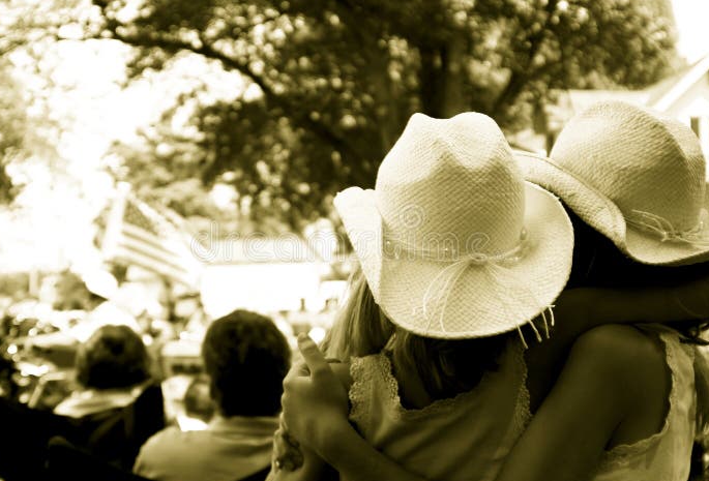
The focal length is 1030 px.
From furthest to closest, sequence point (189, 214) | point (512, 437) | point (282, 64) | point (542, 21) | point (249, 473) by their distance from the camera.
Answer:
1. point (189, 214)
2. point (282, 64)
3. point (542, 21)
4. point (249, 473)
5. point (512, 437)

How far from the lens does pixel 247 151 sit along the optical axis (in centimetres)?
1360

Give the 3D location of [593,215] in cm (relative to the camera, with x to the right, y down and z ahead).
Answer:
(42, -4, 181)

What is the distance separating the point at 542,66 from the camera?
962 cm

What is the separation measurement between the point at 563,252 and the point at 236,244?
8.82 m

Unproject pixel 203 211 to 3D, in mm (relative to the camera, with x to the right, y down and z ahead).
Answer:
(-5586, -1071, 37988)

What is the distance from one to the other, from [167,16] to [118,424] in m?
4.24

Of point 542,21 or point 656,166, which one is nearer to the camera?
point 656,166

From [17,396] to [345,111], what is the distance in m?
6.98

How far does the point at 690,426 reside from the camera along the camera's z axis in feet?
6.03

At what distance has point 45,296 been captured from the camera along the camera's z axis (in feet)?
31.1

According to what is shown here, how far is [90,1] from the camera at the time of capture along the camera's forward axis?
703cm

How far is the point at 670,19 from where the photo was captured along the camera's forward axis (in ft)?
42.1

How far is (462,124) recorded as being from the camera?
171 cm

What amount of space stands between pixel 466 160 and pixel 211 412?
11.4 ft

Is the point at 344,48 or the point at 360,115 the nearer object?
the point at 344,48

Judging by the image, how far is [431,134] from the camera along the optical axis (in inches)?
66.0

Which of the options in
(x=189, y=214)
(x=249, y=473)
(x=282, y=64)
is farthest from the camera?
(x=189, y=214)

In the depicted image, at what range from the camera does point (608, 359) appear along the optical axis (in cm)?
165

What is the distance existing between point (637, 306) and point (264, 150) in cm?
1201

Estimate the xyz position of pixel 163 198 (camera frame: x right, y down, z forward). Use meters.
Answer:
(-4.78, -1.06, 25.63)

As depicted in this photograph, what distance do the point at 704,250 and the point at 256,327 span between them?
159 cm

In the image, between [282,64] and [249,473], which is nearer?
[249,473]
